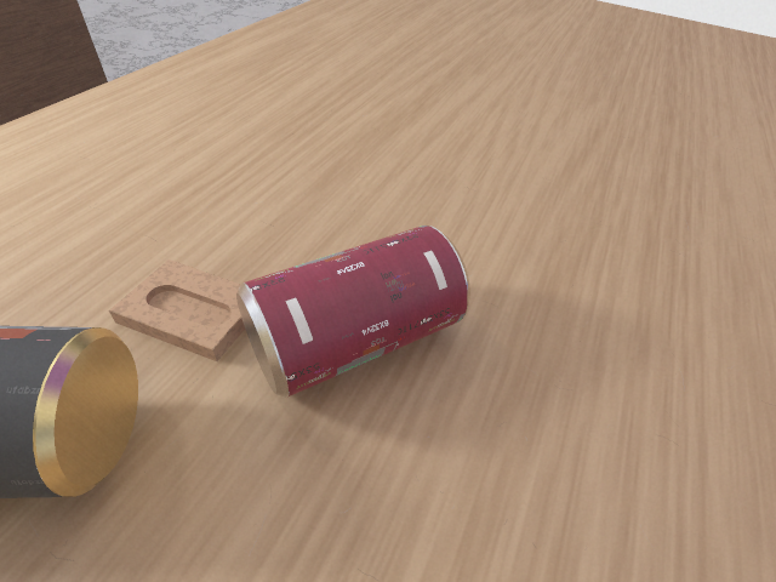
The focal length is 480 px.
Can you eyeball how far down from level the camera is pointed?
46°.

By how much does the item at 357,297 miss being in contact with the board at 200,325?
1.3cm.

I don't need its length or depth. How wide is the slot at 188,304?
2.0cm.

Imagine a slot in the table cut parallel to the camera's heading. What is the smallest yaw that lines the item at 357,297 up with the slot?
59°.

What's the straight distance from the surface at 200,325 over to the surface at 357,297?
10.8cm.

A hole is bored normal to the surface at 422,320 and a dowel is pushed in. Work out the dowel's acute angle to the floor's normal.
81°.

